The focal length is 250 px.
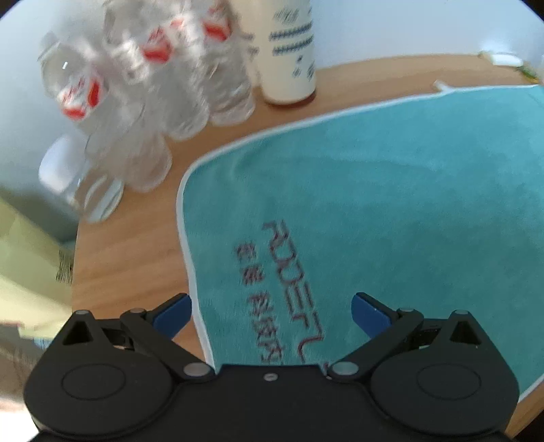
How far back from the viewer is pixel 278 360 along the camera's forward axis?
190mm

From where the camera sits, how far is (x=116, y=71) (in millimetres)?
215

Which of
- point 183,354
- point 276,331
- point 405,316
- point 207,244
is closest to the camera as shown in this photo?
point 183,354

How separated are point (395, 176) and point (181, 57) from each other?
25.8 centimetres

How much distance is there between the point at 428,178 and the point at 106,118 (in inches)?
15.35

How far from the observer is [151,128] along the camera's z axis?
0.916 ft

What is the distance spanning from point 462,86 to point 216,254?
0.443 meters

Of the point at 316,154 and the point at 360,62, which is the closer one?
the point at 316,154

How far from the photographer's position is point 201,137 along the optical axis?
329mm

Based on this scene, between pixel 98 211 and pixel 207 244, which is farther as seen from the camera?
pixel 98 211

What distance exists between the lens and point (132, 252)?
275 mm

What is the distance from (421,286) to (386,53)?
14.60 inches

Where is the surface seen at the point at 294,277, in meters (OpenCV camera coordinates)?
(0.022, 0.043, 0.215)

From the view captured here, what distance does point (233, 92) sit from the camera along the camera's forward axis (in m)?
0.286

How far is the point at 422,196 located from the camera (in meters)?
0.216

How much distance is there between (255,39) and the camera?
20.9 cm

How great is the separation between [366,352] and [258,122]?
1.020ft

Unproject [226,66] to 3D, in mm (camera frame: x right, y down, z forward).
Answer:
(-50, -187, 250)

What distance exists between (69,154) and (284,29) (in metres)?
0.295

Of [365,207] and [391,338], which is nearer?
[391,338]

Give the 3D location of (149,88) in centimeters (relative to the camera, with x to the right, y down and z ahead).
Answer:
(-14.2, -16.5, 24.3)

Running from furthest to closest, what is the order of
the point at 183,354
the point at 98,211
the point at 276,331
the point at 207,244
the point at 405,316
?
1. the point at 98,211
2. the point at 207,244
3. the point at 276,331
4. the point at 405,316
5. the point at 183,354

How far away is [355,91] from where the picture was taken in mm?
310
